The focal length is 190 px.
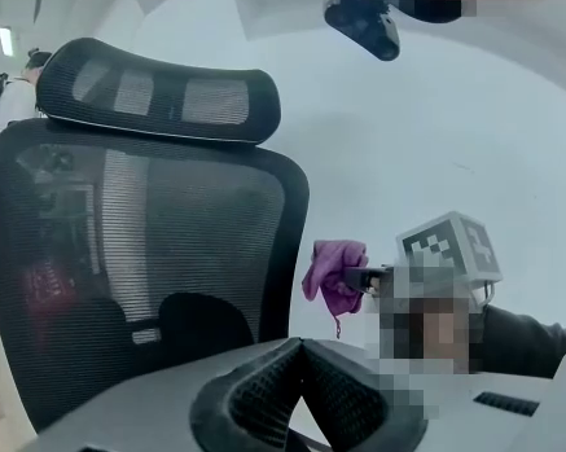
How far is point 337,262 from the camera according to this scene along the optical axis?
0.988 feet

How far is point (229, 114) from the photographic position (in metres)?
0.290

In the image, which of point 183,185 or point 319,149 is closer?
point 183,185

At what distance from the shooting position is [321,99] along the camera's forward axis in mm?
401

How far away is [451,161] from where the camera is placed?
0.288m

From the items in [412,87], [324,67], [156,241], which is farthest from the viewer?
[324,67]

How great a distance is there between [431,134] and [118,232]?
54.4 centimetres

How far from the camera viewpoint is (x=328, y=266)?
0.302 meters

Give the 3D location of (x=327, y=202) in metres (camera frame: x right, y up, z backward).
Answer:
(0.096, 0.053, -0.425)

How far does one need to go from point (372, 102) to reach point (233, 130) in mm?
282

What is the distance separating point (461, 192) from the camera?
0.285 metres

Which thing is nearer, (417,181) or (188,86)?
(188,86)

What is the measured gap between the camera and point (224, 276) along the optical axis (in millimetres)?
292

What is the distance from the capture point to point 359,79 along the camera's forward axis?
35.4 cm

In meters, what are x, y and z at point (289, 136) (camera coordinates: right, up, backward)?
(0.013, 0.213, -0.450)

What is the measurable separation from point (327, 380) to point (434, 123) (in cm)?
44.1

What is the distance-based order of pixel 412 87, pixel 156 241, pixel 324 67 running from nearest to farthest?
1. pixel 156 241
2. pixel 412 87
3. pixel 324 67

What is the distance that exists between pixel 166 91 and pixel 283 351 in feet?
1.202

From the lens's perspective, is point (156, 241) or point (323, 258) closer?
point (156, 241)

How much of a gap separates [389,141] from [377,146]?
0.025m

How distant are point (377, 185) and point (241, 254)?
292mm

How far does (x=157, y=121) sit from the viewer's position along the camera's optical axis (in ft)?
0.830

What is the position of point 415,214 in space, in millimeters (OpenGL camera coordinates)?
(257, 27, -335)
